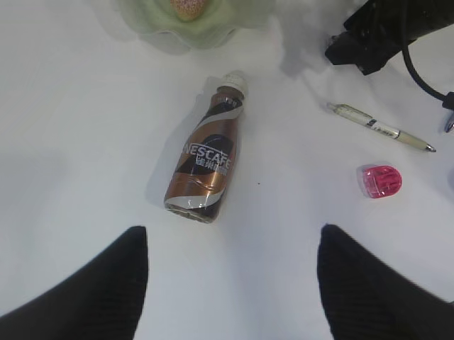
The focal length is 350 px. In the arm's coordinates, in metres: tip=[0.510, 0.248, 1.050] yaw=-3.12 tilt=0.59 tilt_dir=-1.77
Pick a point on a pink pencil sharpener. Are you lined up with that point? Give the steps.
Pink pencil sharpener: pixel (381, 180)
Going straight down, the gripper lands at: (192, 236)
Offset right in the picture ≈ 0.222 m
Offset up in the picture ≈ 0.067 m
Picture right, in the arm's axes = (cos(yaw), sin(yaw)) = (cos(-3.12), sin(-3.12)) = (-1.000, -0.022)
Picture up, in the arm's axes = (-sin(yaw), cos(yaw)) = (0.022, -1.000)
Move = offset right × picture right + offset up × picture up = 0.222 × (-1.000, -0.022) + 0.067 × (0.022, -1.000) = (-0.221, -0.072) m
Goal = tip + move = (0.510, 0.248) + (-0.221, -0.072) = (0.289, 0.176) m
Length of the move = √((-0.221)² + (-0.072)²) = 0.232 m
Lined up (within 0.02 m)? 0.232 ≥ 0.02, so no
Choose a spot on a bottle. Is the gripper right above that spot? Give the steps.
Bottle: pixel (202, 176)
Going straight down, the gripper lands at: (192, 236)
Offset right in the picture ≈ 0.005 m
Offset up in the picture ≈ 0.059 m
Picture right, in the arm's axes = (cos(yaw), sin(yaw)) = (cos(-3.12), sin(-3.12)) = (-1.000, -0.022)
Picture up, in the arm's axes = (-sin(yaw), cos(yaw)) = (0.022, -1.000)
Move = offset right × picture right + offset up × picture up = 0.005 × (-1.000, -0.022) + 0.059 × (0.022, -1.000) = (-0.004, -0.059) m
Goal = tip + move = (0.510, 0.248) + (-0.004, -0.059) = (0.506, 0.189) m
Length of the move = √((-0.004)² + (-0.059)²) = 0.059 m
Lined up (within 0.02 m)? 0.059 ≥ 0.02, so no
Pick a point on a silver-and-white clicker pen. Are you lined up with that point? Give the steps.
Silver-and-white clicker pen: pixel (345, 111)
Going straight down, the gripper lands at: (192, 236)
Offset right in the picture ≈ 0.185 m
Offset up in the picture ≈ 0.155 m
Picture right, in the arm's axes = (cos(yaw), sin(yaw)) = (cos(-3.12), sin(-3.12)) = (-1.000, -0.022)
Picture up, in the arm's axes = (-sin(yaw), cos(yaw)) = (0.022, -1.000)
Move = offset right × picture right + offset up × picture up = 0.185 × (-1.000, -0.022) + 0.155 × (0.022, -1.000) = (-0.182, -0.159) m
Goal = tip + move = (0.510, 0.248) + (-0.182, -0.159) = (0.328, 0.089) m
Length of the move = √((-0.182)² + (-0.159)²) = 0.242 m
Lined up (within 0.02 m)? 0.242 ≥ 0.02, so no
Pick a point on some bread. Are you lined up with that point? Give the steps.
Bread: pixel (183, 10)
Going straight down, the gripper lands at: (192, 236)
Offset right in the picture ≈ -0.020 m
Offset up in the picture ≈ 0.256 m
Picture right, in the arm's axes = (cos(yaw), sin(yaw)) = (cos(-3.12), sin(-3.12)) = (-1.000, -0.022)
Picture up, in the arm's axes = (-sin(yaw), cos(yaw)) = (0.022, -1.000)
Move = offset right × picture right + offset up × picture up = -0.020 × (-1.000, -0.022) + 0.256 × (0.022, -1.000) = (0.026, -0.256) m
Goal = tip + move = (0.510, 0.248) + (0.026, -0.256) = (0.536, -0.008) m
Length of the move = √(0.026² + (-0.256)²) = 0.257 m
Lined up (within 0.02 m)? 0.257 ≥ 0.02, so no
